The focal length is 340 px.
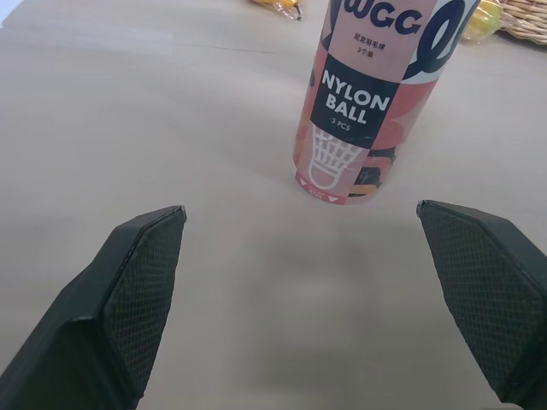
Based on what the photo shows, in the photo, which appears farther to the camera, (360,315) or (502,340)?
(360,315)

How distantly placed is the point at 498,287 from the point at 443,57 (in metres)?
0.119

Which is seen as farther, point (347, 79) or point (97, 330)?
point (347, 79)

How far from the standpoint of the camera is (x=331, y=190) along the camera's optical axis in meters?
0.202

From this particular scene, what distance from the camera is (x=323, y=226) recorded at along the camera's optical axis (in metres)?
0.190

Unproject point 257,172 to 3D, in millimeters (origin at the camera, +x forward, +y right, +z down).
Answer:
(216, -11, -20)

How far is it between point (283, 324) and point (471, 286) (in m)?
0.085

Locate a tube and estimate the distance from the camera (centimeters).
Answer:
(367, 110), 16.1 centimeters

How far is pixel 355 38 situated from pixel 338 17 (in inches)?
0.54

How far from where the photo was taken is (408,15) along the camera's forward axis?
5.19 inches

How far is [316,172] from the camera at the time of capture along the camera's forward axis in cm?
20.0

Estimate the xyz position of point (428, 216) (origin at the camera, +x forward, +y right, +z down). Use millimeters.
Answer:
(98, 45, 4)

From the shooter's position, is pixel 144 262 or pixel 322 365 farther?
pixel 322 365

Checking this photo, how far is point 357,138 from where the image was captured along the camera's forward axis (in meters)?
0.173

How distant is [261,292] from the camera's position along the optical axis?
151 mm

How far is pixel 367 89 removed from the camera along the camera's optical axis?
15.5cm

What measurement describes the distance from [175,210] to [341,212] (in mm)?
127

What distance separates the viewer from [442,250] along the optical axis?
0.294 feet
